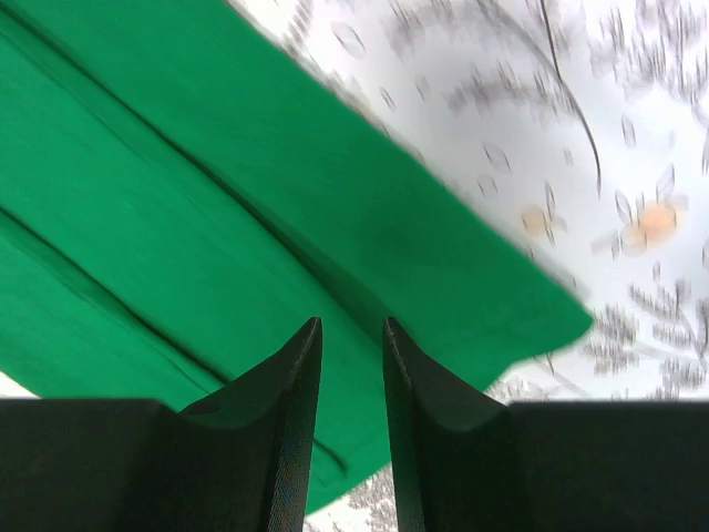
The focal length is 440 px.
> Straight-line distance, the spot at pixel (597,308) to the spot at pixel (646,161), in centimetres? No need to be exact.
6
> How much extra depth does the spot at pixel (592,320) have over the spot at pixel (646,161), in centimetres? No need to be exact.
3
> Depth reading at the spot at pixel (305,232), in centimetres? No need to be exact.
19
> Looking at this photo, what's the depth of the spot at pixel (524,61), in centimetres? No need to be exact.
14
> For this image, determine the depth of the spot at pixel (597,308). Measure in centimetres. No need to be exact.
18
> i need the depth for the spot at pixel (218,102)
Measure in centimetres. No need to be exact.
17
